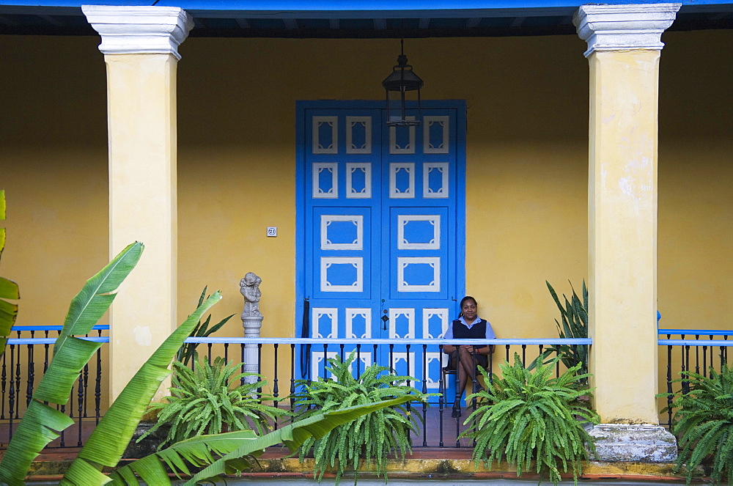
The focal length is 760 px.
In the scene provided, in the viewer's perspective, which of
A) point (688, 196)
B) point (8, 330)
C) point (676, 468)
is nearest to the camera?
point (8, 330)

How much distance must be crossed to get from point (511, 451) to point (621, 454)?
0.86 m

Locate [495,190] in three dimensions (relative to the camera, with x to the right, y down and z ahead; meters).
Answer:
(1.28, -0.52, 7.60)

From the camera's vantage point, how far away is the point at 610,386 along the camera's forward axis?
5.57 m

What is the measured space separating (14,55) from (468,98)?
14.8 feet

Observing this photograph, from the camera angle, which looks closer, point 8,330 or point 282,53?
point 8,330

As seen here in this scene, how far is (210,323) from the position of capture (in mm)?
7594

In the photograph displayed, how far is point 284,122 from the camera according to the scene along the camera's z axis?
7637 mm

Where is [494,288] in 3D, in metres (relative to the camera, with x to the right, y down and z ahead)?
(1.27, 0.45, 7.60)

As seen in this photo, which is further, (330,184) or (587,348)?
(330,184)

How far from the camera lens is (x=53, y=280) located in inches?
299

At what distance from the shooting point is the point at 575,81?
754cm

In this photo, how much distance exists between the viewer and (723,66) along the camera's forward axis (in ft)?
24.3

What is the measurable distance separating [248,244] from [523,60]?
3.29 meters

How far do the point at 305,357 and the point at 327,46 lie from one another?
10.2ft

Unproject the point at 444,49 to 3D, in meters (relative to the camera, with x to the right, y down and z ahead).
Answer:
(0.77, -1.92, 7.58)

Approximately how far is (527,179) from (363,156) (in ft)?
5.42

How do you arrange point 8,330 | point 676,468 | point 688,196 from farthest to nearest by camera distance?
point 688,196
point 676,468
point 8,330

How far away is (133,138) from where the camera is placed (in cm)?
558

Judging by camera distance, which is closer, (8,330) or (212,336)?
(8,330)

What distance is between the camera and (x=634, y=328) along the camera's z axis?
219 inches

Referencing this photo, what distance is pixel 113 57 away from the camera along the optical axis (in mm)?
5574

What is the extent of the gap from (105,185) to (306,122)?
6.90 ft
